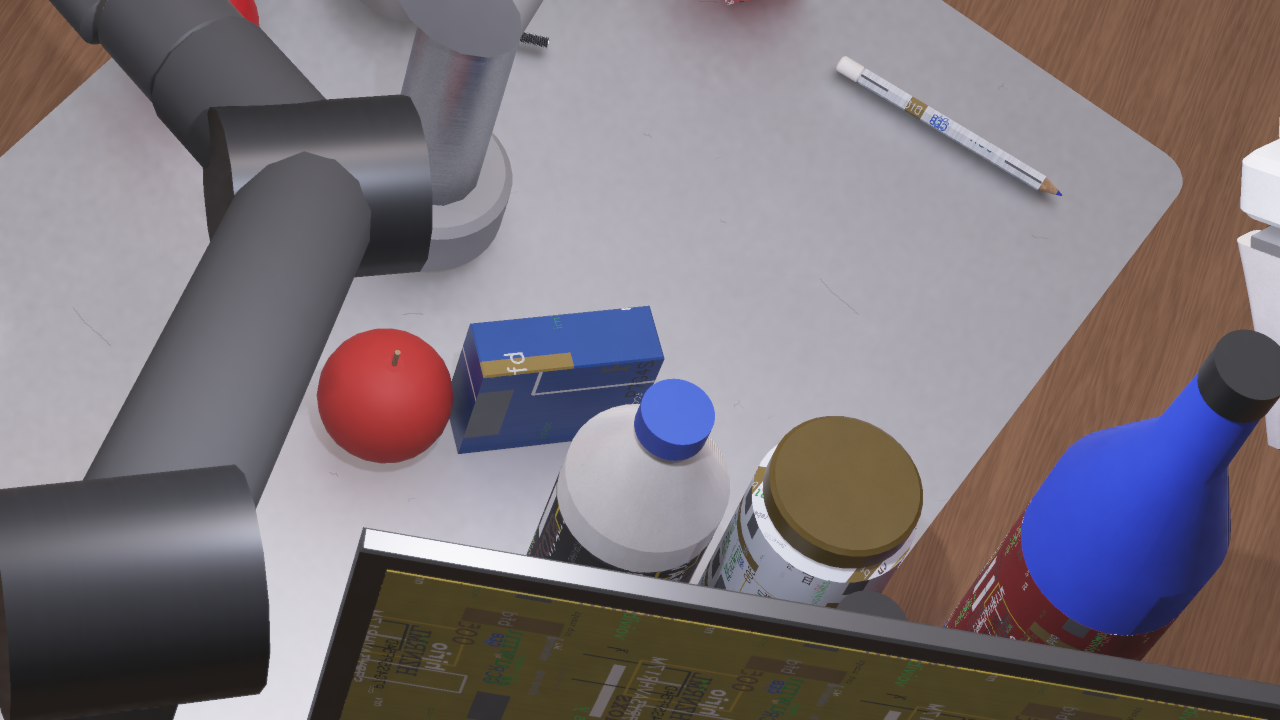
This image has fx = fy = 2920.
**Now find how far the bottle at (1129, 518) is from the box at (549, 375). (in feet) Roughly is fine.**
Approx. 1 foot.

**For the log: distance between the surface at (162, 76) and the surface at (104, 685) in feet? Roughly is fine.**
Approx. 1 foot.

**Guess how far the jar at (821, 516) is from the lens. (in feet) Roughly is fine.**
Approx. 4 feet.

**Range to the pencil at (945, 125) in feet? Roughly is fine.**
Approx. 5 feet.

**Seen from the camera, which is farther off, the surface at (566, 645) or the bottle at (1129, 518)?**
The bottle at (1129, 518).

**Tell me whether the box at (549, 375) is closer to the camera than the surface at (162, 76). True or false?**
False.

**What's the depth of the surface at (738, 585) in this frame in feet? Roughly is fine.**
Approx. 4 feet.

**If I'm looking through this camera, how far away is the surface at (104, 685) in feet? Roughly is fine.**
Approx. 3 feet.

